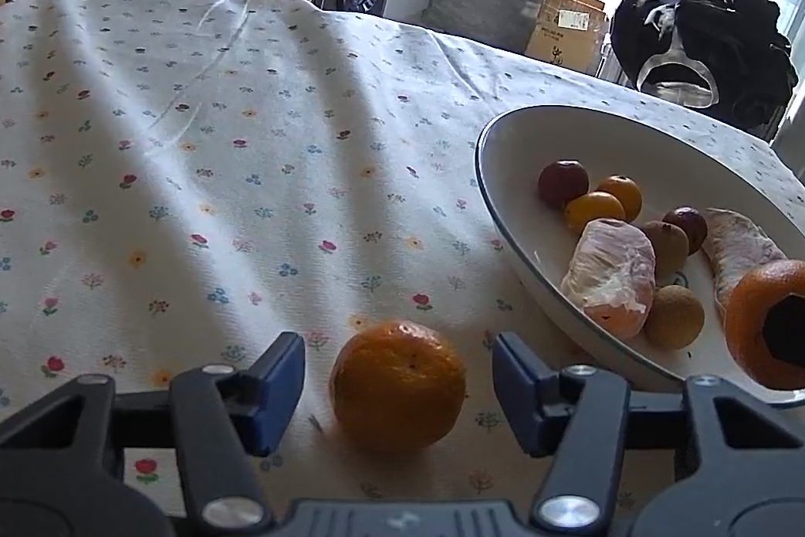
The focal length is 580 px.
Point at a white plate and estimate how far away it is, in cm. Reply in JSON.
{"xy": [505, 149], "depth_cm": 27.1}
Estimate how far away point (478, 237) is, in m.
0.263
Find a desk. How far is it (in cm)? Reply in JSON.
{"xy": [99, 157], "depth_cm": 22.7}
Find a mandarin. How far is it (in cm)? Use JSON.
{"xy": [398, 385], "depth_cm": 15.3}
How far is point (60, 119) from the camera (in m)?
0.249
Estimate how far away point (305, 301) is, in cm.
20.7
